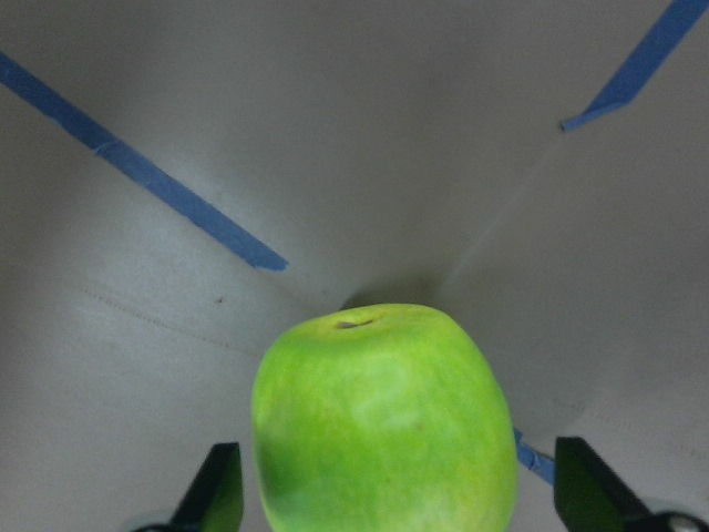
The spot at <20, 114> lies at roughly 7.8 inches from the camera.
The depth at the spot at <361, 221> is 7.3 inches.
Relative to the camera, the spot at <474, 441> sits at a depth of 5.2 inches.
The range from the camera to the spot at <484, 280> is 7.3 inches.
